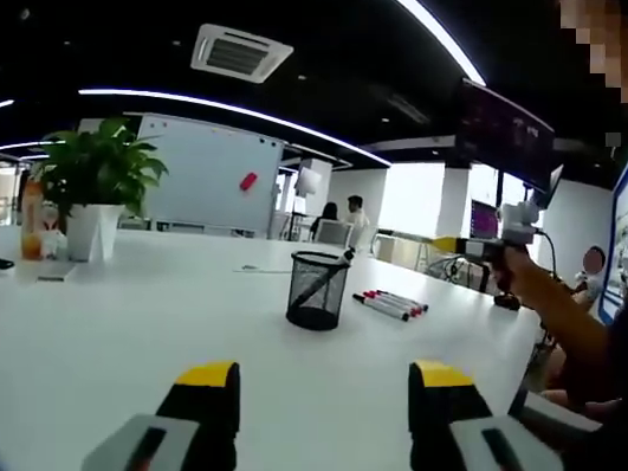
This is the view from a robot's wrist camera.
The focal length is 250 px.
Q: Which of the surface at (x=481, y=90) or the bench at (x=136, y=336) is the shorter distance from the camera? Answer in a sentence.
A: The nearer one is the bench at (x=136, y=336).
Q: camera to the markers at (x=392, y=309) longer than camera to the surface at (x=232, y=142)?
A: nope
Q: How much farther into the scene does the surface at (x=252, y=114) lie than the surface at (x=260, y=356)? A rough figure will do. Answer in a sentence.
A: It's 363 cm deeper.
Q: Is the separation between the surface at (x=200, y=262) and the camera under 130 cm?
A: yep
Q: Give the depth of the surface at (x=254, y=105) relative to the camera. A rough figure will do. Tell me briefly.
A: 387 cm from the camera.
